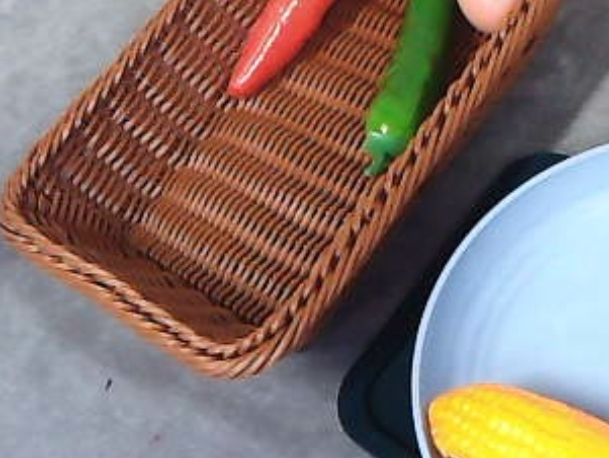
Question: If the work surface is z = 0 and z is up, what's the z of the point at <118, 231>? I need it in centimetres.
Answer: Roughly 1.6 cm.

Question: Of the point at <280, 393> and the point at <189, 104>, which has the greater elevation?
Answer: The point at <189, 104>.

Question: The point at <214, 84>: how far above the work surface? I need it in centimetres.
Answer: Roughly 2.3 cm.

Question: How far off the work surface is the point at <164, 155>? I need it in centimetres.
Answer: Roughly 1.9 cm.

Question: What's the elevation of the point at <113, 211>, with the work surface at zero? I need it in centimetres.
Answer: Roughly 2.0 cm.

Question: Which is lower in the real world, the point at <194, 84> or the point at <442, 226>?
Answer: The point at <442, 226>.

